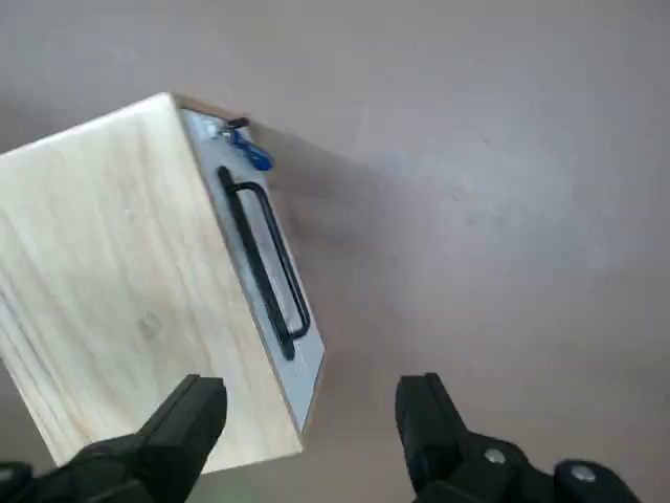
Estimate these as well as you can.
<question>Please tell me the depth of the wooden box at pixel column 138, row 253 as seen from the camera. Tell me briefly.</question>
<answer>About 358 millimetres from the camera.</answer>
